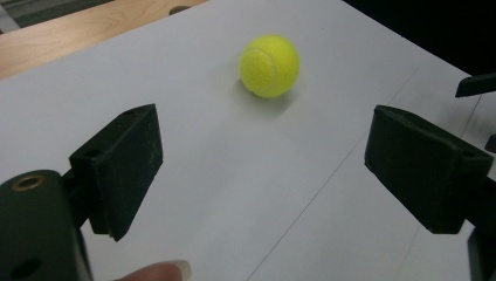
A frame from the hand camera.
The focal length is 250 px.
**will need to grip the tennis ball at pixel column 269, row 60, how wide is it
Answer in inches.**
2.5

**I'd like the distance from the camera to the tennis ball at pixel column 269, row 60. Answer in inches.**
9.9

